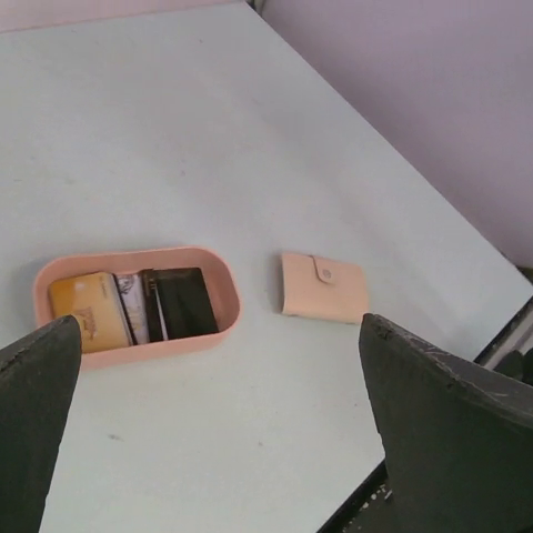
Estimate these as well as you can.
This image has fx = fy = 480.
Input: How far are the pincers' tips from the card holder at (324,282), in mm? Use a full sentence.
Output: The gap between the jaw tips and the card holder at (324,282) is about 408mm.
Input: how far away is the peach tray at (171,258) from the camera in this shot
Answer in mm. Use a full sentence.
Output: By my estimate, the peach tray at (171,258) is 488mm from the camera.
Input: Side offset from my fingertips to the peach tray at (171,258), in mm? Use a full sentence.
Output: Taken left-right from the claw, the peach tray at (171,258) is located 52mm to the left.
